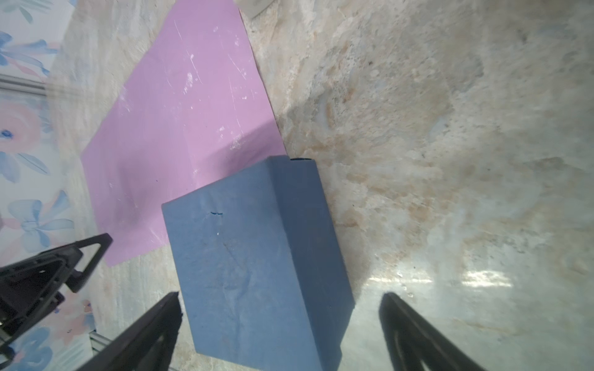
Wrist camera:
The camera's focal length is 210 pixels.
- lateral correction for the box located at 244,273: left
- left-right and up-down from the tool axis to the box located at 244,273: left 24 mm and down 29 mm
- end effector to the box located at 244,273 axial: 43 mm
